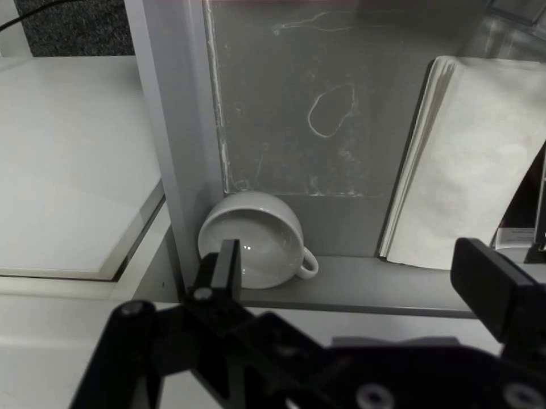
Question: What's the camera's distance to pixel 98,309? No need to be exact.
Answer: 24 cm.

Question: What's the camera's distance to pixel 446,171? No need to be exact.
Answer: 33 cm.

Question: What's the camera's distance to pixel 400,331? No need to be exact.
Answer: 22 cm.

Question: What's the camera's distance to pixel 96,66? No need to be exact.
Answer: 80 cm.

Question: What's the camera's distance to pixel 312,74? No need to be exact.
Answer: 32 cm.

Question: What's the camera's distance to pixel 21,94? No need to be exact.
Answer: 65 cm.

